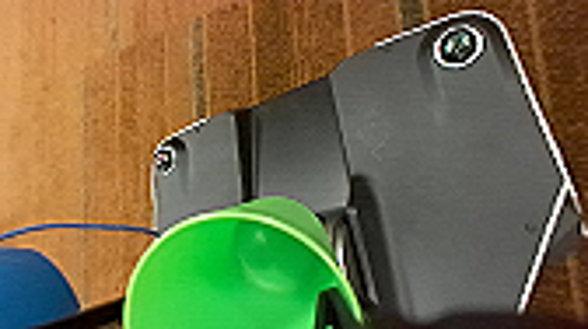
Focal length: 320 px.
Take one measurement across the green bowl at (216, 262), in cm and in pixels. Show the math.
Physical span: about 9.4 cm
Opposite edges: (141, 262), (334, 262)
Span in the image = 334 - 141 = 193 px
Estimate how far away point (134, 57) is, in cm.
114.0
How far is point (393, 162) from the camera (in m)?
0.421
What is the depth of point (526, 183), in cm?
35.0
